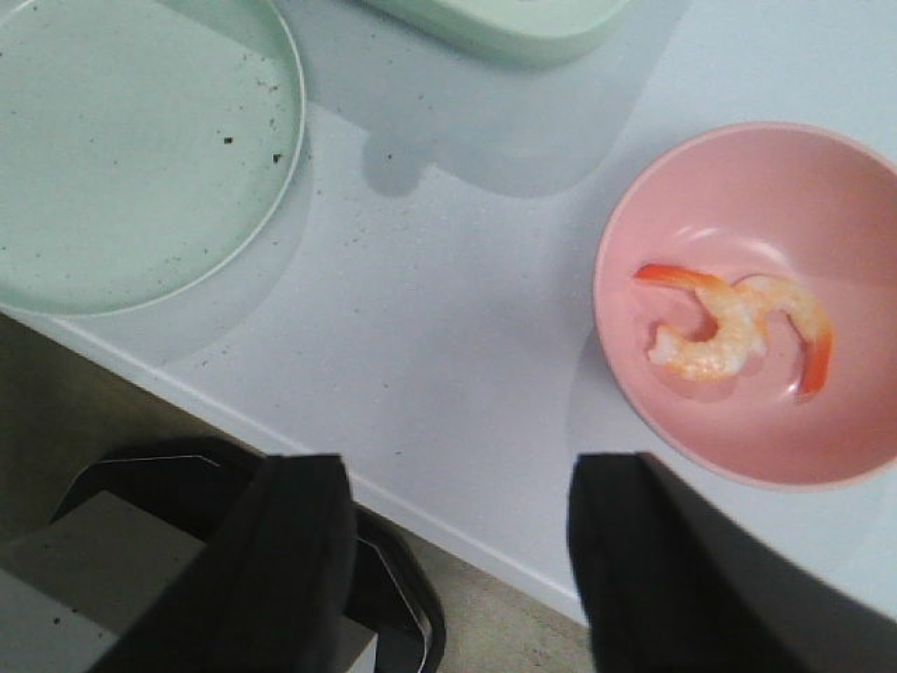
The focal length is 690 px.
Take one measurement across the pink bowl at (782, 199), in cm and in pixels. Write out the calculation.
Physical size ≈ 13.2 cm
Opposite edges: (745, 124), (745, 480)
Apparent size = 480 - 124 = 356 px
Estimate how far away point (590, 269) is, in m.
0.315
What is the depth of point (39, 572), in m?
0.680
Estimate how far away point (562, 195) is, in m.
0.321
